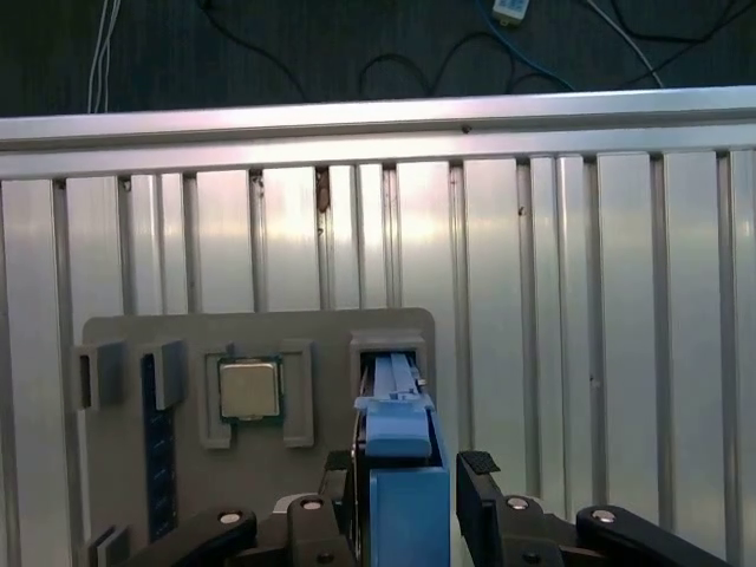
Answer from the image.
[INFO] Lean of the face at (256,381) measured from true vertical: 89 degrees
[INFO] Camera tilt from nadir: 1 degree
